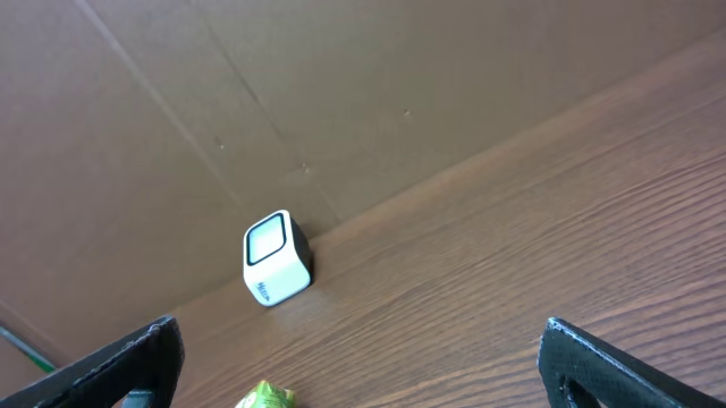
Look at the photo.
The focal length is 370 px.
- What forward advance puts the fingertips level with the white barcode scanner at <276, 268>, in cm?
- about 36.5 cm
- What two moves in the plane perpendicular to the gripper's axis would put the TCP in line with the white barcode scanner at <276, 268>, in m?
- 0.121 m to the left; 0.231 m down
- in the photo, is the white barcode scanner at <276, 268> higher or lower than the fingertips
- higher
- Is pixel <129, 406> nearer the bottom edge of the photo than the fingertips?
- yes
